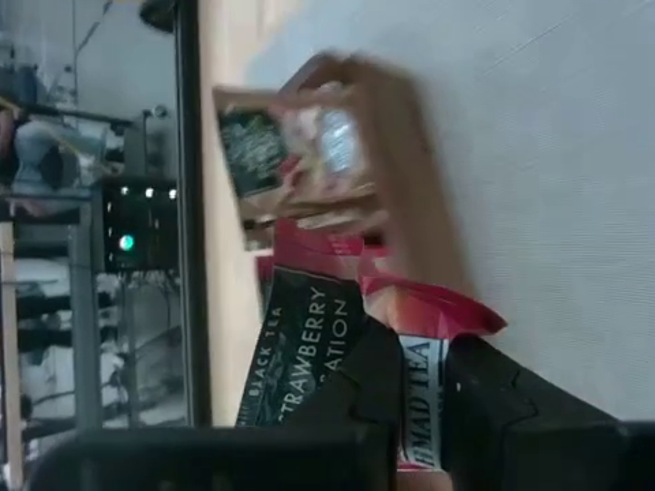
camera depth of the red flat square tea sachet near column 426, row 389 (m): 0.083
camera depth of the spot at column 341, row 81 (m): 0.224
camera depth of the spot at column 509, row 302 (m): 0.205
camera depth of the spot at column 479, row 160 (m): 0.216
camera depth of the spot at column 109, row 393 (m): 2.583
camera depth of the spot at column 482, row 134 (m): 0.214
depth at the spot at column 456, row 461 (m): 0.079
